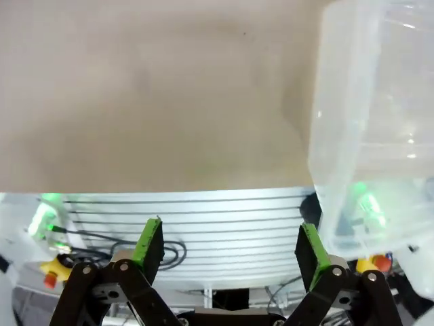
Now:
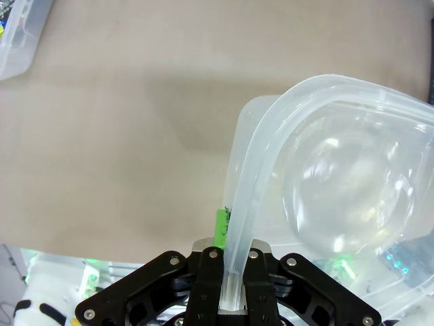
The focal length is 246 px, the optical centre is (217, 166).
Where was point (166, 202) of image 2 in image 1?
[22, 107]
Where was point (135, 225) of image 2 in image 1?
[9, 144]
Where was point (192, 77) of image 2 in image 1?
out of view
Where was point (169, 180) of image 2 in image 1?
[15, 79]
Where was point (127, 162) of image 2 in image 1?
out of view
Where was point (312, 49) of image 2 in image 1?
out of view
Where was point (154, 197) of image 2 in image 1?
[10, 105]
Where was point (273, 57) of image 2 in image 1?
out of view
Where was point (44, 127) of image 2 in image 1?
out of view
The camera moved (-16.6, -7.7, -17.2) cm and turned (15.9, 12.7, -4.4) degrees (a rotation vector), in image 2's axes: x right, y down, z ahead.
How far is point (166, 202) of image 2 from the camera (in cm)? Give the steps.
In image 1: (22, 107)
Lens distortion: too large to triangulate
Depth by eye ≈ 32.6 cm
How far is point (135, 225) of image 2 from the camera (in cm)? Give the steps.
In image 1: (9, 144)
Lens distortion: too large to triangulate
Depth by eye ≈ 32.8 cm
